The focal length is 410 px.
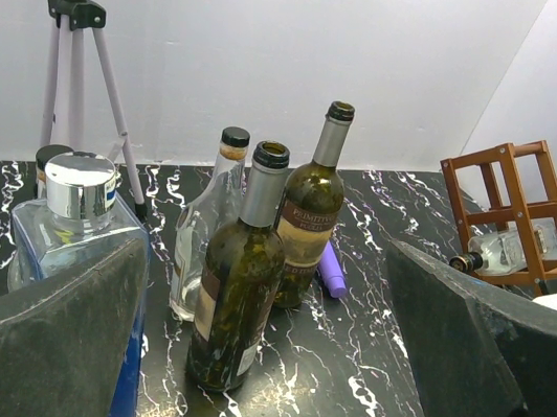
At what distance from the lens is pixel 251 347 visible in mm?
420

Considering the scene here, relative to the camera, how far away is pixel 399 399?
0.504 m

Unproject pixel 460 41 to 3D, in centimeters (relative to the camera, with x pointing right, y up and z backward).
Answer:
(39.5, 36.4, -88.4)

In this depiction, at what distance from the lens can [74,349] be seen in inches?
3.73

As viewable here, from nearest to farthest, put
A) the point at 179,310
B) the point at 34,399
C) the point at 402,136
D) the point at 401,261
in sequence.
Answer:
the point at 34,399 < the point at 401,261 < the point at 179,310 < the point at 402,136

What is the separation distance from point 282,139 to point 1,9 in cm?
53.4

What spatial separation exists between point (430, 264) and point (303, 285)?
45.0 centimetres

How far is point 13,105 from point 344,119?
0.557 m

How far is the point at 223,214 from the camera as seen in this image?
448mm

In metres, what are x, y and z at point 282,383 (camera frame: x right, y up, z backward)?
(0.004, -0.206, -0.485)

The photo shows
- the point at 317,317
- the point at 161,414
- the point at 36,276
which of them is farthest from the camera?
the point at 317,317

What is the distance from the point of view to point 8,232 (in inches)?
22.41

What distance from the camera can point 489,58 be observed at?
93.9cm

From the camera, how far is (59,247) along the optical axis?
21.0cm

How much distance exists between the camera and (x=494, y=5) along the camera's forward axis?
2.813 feet

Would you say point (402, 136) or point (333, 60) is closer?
point (333, 60)

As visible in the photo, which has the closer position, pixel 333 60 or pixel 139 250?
pixel 139 250

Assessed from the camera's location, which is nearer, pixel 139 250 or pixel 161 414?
pixel 139 250

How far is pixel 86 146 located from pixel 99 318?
2.389ft

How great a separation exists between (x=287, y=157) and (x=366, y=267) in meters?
0.428

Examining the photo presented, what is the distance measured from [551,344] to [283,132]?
0.832m

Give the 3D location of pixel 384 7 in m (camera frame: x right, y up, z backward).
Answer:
(0.204, 0.386, -0.778)

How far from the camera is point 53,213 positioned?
21.0cm
